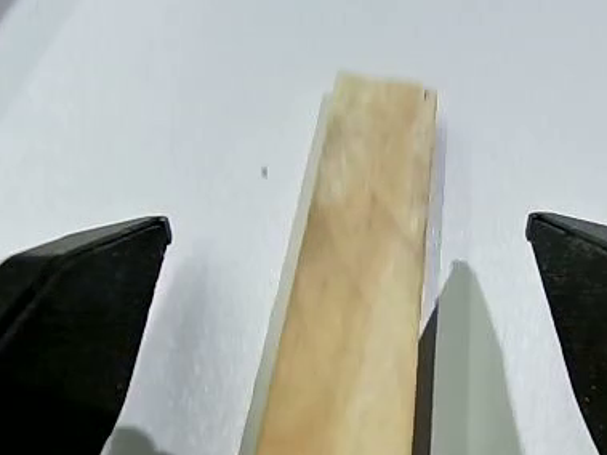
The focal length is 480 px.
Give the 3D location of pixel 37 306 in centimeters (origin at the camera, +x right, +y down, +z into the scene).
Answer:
(-3.4, 1.0, 6.6)

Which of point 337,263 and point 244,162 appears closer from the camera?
point 337,263

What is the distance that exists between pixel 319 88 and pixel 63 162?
0.246 ft

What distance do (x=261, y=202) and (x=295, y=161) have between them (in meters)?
0.02

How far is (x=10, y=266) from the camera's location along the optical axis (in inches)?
2.77

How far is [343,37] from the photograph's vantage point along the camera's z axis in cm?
15.2

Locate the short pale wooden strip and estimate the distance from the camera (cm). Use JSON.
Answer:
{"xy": [346, 322], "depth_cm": 9.8}

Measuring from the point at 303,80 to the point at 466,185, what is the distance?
0.06m

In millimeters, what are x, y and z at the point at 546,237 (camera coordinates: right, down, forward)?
(45, 2, 88)

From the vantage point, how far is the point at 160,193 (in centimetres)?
13.3

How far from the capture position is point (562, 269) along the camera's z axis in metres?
0.08

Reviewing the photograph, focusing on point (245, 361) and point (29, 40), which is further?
point (29, 40)

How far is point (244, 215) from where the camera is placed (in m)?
0.13

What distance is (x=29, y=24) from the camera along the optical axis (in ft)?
0.51

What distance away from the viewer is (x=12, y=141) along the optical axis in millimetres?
139

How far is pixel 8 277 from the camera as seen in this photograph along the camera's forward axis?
0.07m
